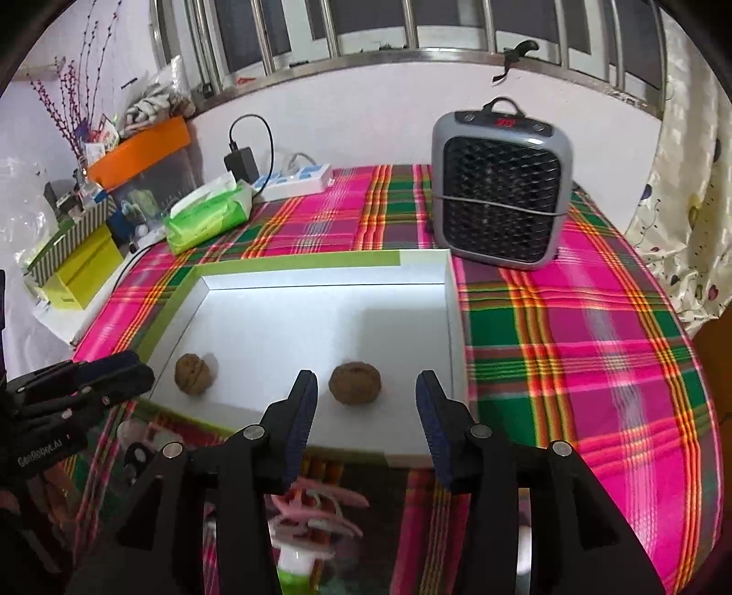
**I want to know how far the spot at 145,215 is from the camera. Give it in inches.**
18 inches

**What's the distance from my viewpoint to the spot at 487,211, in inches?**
8 inches

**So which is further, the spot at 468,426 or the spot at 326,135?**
the spot at 326,135

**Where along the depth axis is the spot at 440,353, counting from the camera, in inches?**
7 inches

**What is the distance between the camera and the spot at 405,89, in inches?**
15 inches

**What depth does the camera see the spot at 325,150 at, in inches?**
19 inches

